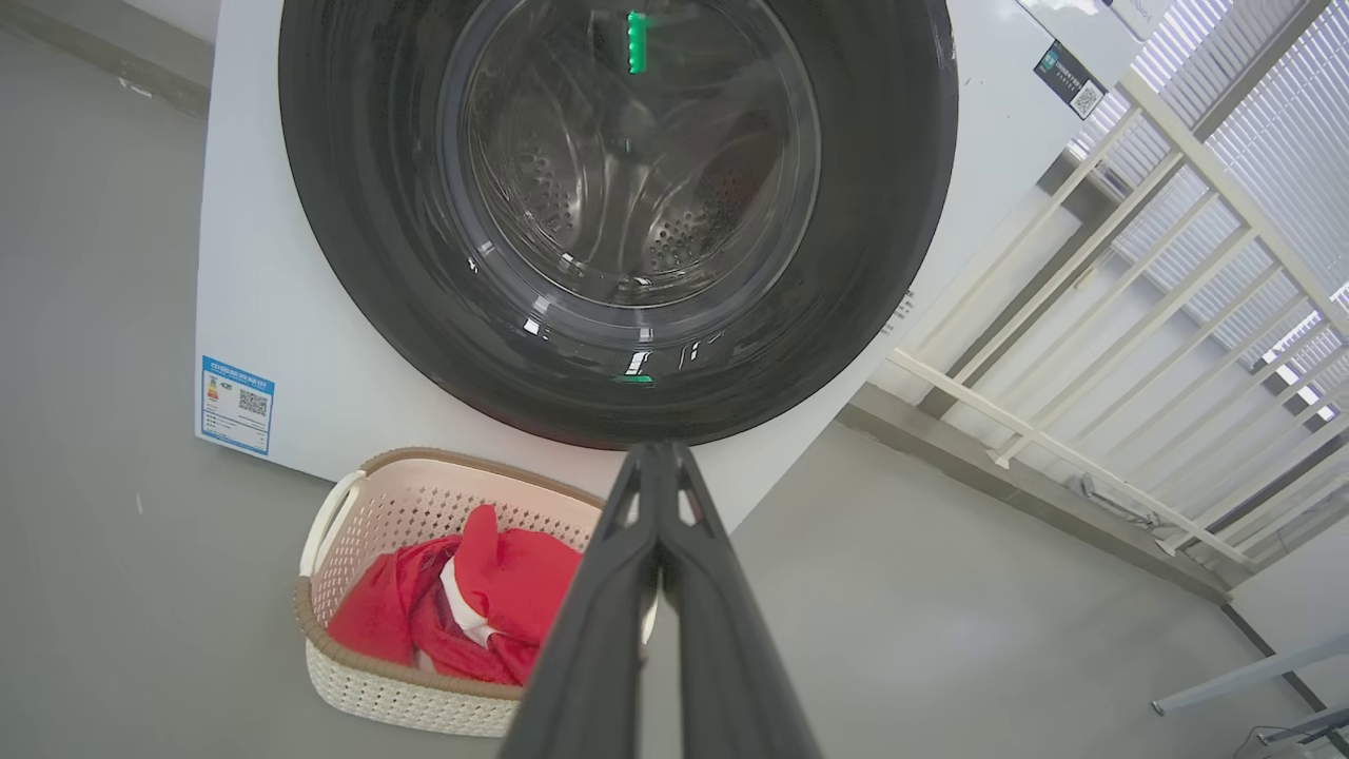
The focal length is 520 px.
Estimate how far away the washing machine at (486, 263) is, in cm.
45.4
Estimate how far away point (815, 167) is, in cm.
39.7
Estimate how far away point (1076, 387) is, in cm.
168.1
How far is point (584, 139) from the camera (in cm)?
42.2
